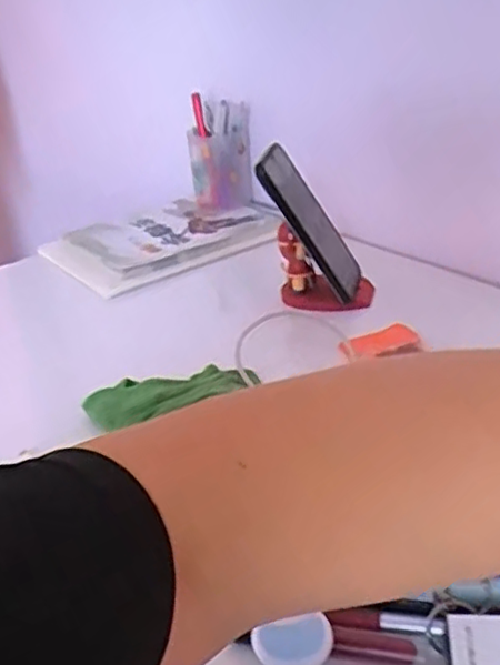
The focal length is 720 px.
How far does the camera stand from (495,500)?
209 mm

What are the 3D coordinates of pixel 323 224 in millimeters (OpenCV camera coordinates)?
(71, -103, 695)

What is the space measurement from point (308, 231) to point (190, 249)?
0.21 m

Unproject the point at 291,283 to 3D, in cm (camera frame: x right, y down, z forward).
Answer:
(4.2, -4.9, 72.1)

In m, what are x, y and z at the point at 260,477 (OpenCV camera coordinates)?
(0.003, 0.045, 0.218)

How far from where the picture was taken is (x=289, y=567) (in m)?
0.22

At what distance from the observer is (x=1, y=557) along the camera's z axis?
0.700 feet

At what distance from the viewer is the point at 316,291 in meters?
0.73

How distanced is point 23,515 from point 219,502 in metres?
0.06

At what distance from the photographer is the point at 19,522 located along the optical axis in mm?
211

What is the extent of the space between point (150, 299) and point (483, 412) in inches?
30.22

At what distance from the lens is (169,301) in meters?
0.97

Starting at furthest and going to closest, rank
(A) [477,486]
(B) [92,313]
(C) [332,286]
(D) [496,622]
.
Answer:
(B) [92,313], (C) [332,286], (D) [496,622], (A) [477,486]

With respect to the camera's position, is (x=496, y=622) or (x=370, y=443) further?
(x=496, y=622)

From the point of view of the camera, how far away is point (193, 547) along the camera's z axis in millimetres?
212

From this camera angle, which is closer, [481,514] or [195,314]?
[481,514]

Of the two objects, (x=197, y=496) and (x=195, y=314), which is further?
(x=195, y=314)

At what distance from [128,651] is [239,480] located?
76 millimetres

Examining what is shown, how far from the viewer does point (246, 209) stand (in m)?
0.93

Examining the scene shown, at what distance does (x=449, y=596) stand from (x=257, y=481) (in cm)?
19.8

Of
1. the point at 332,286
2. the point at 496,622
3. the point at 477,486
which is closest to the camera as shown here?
the point at 477,486

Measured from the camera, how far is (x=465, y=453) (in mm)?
211

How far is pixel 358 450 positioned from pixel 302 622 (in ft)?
0.60
